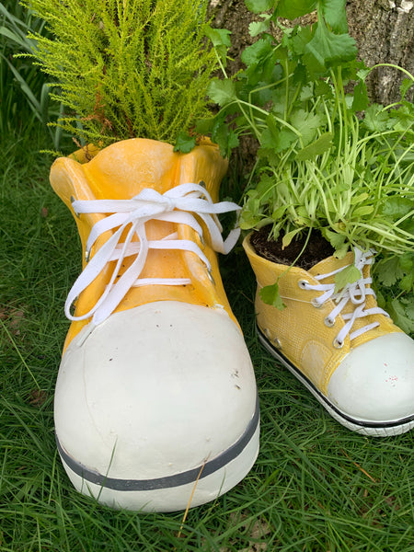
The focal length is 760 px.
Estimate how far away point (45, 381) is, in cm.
73.3
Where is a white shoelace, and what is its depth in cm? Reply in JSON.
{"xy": [136, 221], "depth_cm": 65.4}
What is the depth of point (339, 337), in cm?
67.0
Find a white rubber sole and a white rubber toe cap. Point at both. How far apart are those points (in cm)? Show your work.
White rubber sole: at (170, 485), depth ≈ 56.3 cm
White rubber toe cap: at (155, 391), depth ≈ 56.5 cm
Gap across the image ≈ 7.0 cm
Depth gap = 56.5 − 56.3 = 0.2 cm
Total distance = √(gap across the image² + depth gap²) = √(7.0² + 0.2²) = 7.0 cm
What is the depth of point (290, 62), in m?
0.630
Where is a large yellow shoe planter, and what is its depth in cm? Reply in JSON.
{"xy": [153, 332], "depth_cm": 60.4}
